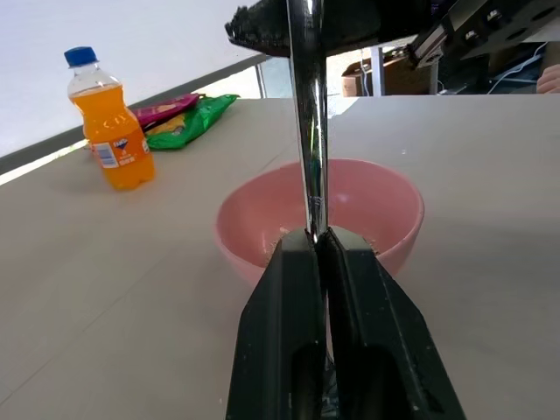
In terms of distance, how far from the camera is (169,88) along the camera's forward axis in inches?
38.10

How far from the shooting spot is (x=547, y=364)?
0.162 metres

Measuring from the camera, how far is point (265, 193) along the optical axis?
270 millimetres

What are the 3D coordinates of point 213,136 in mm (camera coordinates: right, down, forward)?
(-106, -118, 549)

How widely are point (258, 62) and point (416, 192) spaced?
1332 mm

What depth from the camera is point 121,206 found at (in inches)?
15.42

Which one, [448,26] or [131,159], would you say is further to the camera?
[131,159]

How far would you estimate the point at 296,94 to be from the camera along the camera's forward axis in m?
0.090

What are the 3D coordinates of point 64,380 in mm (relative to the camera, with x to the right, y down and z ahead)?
(-132, 103, 207)

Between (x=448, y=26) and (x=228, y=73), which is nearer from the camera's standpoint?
(x=448, y=26)

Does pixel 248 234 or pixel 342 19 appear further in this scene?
pixel 248 234

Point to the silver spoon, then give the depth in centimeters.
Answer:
(307, 132), 8.8 centimeters

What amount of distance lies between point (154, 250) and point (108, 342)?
9.4 centimetres

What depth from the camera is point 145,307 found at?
0.807ft

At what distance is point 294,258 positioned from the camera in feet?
0.253

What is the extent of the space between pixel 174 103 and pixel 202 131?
91 mm

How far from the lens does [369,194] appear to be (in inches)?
9.71
